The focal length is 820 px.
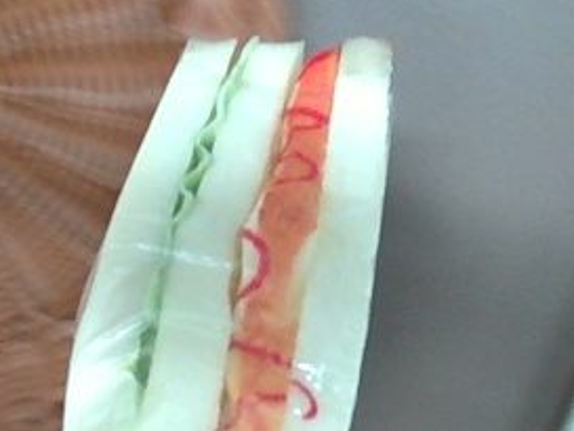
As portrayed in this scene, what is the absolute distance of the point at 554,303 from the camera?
0.309m

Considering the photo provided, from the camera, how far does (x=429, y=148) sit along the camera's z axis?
0.990 feet

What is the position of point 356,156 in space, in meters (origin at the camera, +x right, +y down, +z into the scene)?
(0.013, -0.011, 0.154)

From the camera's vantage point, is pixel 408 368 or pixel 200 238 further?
pixel 408 368

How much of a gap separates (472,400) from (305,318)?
0.677 feet

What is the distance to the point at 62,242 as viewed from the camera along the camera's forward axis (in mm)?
303

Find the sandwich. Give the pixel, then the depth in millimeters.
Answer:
(242,320), 131 millimeters

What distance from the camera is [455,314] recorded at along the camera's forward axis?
313mm

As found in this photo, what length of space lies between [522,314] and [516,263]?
0.066 ft

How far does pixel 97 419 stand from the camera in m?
0.123

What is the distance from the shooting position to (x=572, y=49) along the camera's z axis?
29.2 centimetres

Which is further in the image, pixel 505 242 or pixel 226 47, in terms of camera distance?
pixel 505 242

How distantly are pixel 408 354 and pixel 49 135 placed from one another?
15.9 cm

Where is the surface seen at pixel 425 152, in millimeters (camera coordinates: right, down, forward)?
(50, -22, 302)

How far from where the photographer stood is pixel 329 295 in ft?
0.445

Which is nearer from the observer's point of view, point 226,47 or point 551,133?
point 226,47

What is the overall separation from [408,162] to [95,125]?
114 mm

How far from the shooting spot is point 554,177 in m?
0.301
